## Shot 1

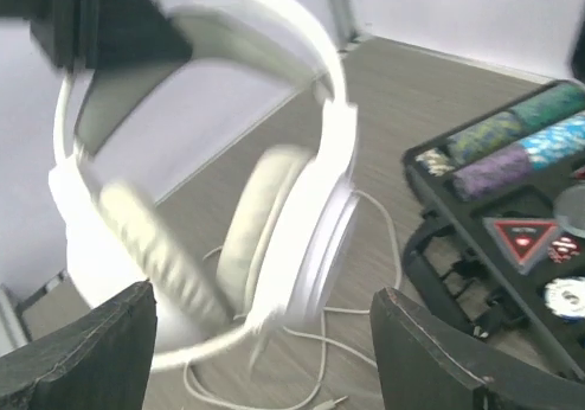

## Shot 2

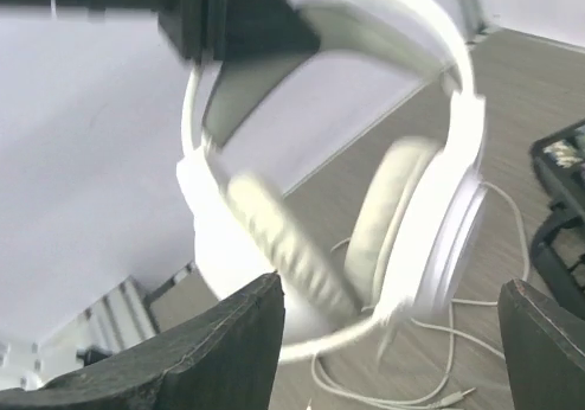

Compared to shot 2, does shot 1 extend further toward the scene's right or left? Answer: right
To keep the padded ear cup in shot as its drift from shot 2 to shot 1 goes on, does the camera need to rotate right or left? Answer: left
